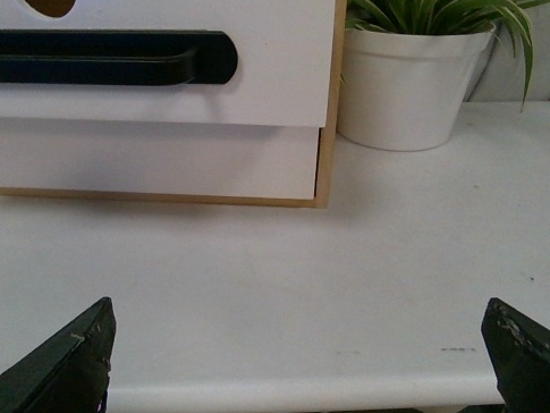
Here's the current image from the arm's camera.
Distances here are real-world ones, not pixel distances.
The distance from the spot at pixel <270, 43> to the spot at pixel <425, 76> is 27 cm.
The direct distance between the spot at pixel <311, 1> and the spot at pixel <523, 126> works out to 49 cm.
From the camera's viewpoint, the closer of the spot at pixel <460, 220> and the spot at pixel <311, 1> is the spot at pixel <311, 1>.
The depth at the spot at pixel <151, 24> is 25 cm.
